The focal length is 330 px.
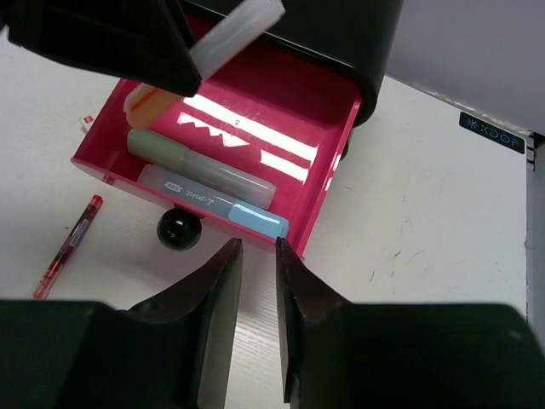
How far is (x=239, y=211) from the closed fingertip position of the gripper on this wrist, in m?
0.099

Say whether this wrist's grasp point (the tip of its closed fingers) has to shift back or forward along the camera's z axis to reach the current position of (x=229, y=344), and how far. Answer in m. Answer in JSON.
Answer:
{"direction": "back", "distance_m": 0.021}

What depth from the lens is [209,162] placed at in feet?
0.817

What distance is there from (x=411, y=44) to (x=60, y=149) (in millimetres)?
502

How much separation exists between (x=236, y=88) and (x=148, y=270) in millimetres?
194

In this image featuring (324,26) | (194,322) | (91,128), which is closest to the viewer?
(194,322)

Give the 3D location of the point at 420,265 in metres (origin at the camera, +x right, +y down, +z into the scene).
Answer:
(0.172, 0.065, 0.387)

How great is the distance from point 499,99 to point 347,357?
0.618 m

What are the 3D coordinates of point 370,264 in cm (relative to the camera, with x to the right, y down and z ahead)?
(11.1, 6.2, 37.7)

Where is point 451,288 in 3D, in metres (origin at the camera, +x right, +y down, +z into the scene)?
(0.207, 0.091, 0.382)

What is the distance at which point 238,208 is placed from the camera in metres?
0.247

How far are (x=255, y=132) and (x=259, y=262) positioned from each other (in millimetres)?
143

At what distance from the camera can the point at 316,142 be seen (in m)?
0.278

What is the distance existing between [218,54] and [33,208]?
0.907ft

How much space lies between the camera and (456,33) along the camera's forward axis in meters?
0.462

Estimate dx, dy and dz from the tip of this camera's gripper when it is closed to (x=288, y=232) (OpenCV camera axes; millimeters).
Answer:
(18, 0, 101)

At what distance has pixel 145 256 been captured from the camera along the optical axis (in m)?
0.336

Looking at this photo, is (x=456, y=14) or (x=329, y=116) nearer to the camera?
(x=329, y=116)

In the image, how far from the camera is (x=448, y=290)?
0.380m

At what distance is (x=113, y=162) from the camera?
0.252m

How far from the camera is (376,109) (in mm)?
488

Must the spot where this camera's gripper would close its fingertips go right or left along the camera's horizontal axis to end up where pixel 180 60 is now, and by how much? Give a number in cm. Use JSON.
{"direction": "left", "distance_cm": 4.3}

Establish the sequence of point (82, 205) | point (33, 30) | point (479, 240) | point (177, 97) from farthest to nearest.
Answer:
point (479, 240) → point (82, 205) → point (177, 97) → point (33, 30)

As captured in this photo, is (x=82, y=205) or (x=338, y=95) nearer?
(x=338, y=95)

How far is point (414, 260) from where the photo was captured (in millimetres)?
390

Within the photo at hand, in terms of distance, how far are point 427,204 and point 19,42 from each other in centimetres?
42.6

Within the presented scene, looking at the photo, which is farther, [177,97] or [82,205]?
[82,205]
